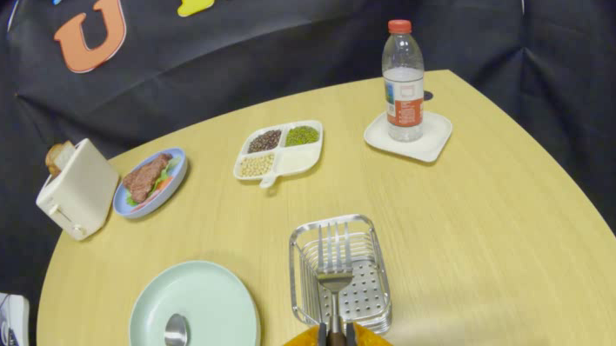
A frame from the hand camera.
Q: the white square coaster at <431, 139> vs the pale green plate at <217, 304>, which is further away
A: The white square coaster lies farther out.
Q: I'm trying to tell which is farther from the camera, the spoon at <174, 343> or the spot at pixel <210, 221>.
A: The spot at pixel <210, 221>.
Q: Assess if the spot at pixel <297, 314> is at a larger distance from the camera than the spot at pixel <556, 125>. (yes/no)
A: No
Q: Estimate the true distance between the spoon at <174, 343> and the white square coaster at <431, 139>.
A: Approximately 500 mm.
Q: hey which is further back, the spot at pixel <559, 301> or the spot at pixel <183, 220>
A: The spot at pixel <183, 220> is further.
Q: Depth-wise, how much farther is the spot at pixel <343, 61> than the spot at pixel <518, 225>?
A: By about 514 mm.
